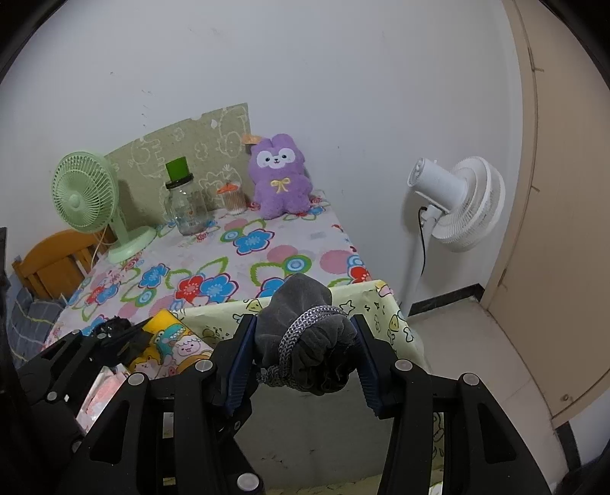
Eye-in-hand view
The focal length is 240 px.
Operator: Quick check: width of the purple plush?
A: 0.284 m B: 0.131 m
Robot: B
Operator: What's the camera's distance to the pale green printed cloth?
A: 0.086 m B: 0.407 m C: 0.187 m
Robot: C
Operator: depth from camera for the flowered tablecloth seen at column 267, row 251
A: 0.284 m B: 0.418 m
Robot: B
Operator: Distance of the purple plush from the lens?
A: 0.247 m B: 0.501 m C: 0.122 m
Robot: B
